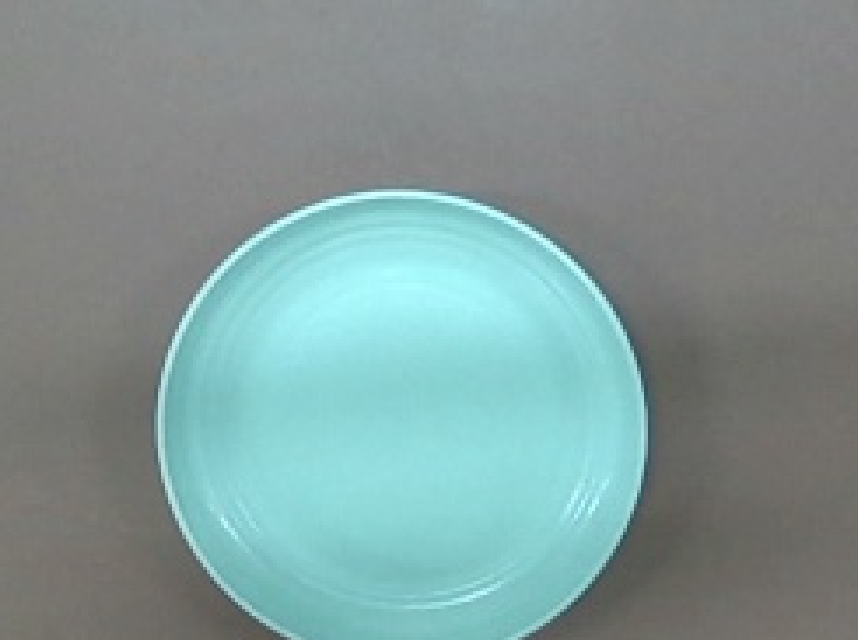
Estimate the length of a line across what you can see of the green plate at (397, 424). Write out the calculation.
True size ≈ 19.7 cm
Edge pixels: (159, 428), (646, 428)
Size in the image = 646 - 159 = 487 px
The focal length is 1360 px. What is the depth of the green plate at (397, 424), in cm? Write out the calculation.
Distance from the camera = focal length × true size / size in the image = 1360 × 19.7 / 487 = 55.0 cm
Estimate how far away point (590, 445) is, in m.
0.556
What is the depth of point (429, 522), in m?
0.572
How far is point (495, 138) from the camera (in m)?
0.542
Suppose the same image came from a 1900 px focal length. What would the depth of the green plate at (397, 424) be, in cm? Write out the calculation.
Distance from the camera = focal length × true size / size in the image = 1900 × 19.7 / 487 = 76.9 cm
